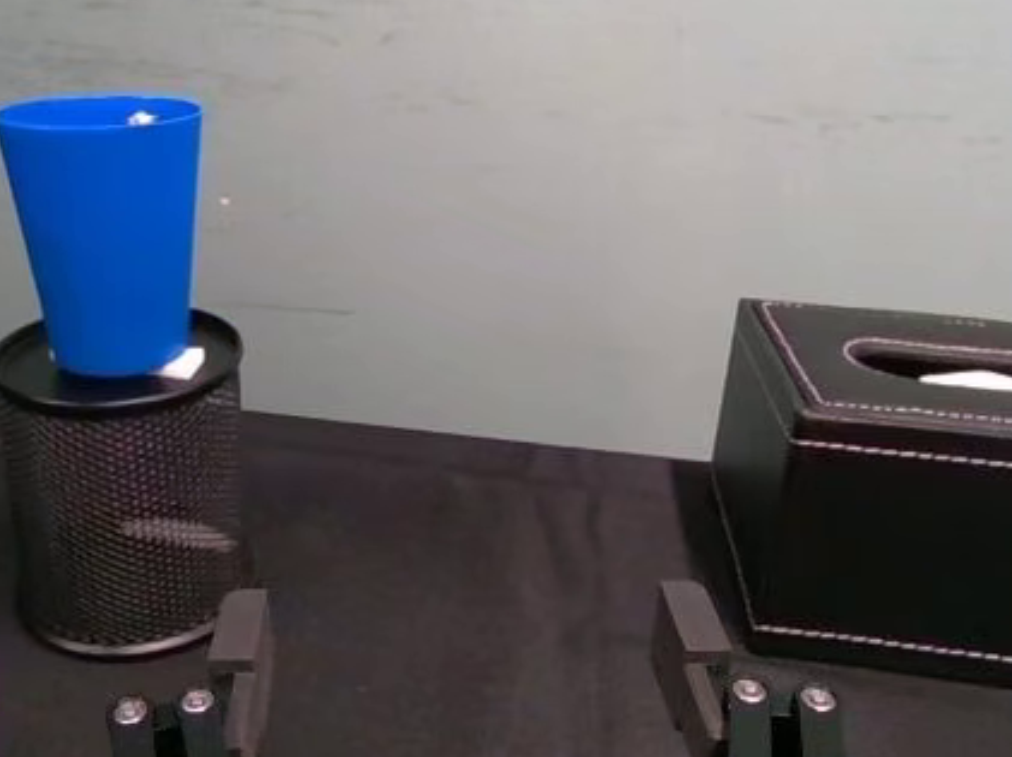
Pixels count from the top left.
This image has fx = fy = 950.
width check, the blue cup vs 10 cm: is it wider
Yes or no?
no
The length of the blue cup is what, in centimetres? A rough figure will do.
~9 cm
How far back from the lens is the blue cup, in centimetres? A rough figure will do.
~27 cm
